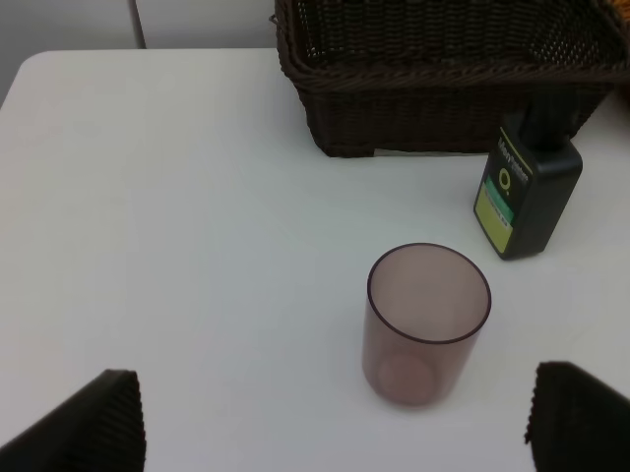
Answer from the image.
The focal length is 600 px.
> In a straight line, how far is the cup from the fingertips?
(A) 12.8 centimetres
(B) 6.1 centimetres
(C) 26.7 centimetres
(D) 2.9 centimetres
C
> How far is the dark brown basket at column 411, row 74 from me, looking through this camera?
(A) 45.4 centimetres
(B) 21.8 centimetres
A
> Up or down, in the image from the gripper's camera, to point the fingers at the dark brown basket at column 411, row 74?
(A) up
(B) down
A
